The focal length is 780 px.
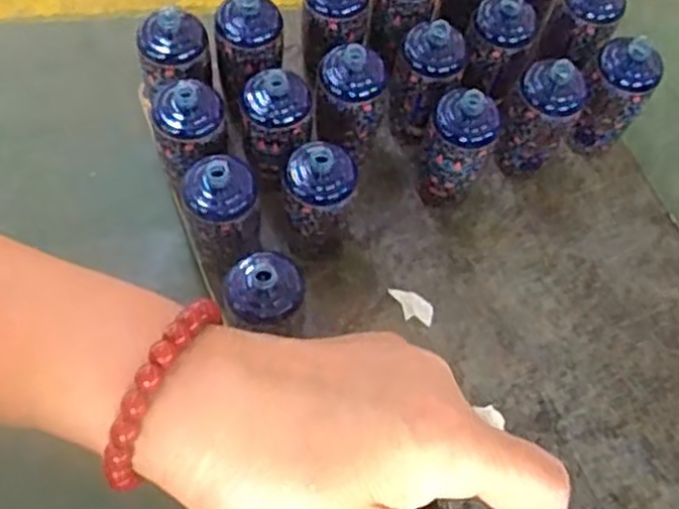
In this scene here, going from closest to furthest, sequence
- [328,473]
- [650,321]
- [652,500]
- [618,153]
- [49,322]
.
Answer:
[328,473] < [49,322] < [652,500] < [650,321] < [618,153]

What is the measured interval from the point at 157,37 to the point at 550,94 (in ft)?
1.514

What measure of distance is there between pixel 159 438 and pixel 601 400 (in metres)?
0.814

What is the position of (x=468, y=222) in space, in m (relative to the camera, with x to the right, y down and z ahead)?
(0.168, -0.042, 1.019)

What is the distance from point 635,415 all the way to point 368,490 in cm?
80.4

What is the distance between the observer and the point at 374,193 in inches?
39.72

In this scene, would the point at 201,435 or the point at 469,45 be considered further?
the point at 469,45

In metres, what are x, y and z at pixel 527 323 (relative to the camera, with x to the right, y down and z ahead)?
(0.231, 0.085, 0.965)

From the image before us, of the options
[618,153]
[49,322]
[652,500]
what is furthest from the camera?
[618,153]

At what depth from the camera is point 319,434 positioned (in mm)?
211

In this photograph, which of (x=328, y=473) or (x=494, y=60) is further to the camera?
(x=494, y=60)

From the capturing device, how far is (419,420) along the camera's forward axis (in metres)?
0.219

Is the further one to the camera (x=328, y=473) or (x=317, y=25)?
(x=317, y=25)

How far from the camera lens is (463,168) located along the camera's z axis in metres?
0.920

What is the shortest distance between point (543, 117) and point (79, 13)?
0.752 meters

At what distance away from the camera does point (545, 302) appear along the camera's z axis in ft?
3.210

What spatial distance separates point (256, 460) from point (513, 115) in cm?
81.1

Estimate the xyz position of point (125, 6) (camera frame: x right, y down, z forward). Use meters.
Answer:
(-0.341, -0.396, 1.248)

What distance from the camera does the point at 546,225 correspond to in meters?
1.024

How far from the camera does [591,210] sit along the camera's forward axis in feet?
3.416

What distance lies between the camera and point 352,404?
0.718 ft

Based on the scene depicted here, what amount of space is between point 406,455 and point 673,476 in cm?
80.6

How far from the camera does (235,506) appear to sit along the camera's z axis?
0.213 m
